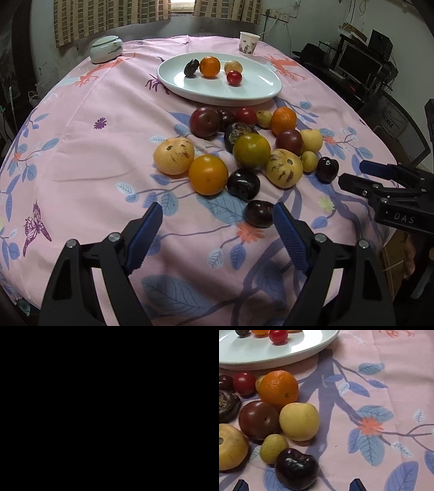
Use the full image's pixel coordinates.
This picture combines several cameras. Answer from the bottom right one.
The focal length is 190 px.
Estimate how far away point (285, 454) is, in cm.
15.4
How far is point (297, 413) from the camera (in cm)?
16.9
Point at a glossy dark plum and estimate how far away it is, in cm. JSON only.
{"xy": [297, 469], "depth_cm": 14.5}
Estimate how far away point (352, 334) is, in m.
0.315
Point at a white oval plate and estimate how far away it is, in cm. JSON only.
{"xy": [241, 364], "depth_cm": 22.7}
